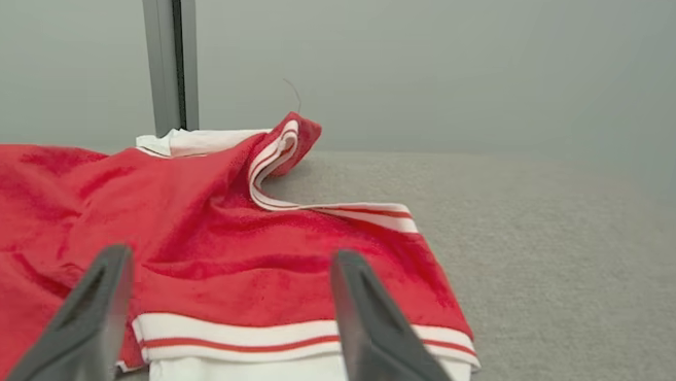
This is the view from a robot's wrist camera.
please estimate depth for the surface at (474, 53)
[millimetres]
About 687mm.
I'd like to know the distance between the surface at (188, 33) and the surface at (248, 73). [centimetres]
About 9.2cm.
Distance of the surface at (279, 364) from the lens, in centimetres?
About 21.4cm.
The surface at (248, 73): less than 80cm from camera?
Yes.
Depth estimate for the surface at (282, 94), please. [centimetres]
About 69.3cm.
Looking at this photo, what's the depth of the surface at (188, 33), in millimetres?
About 643mm.
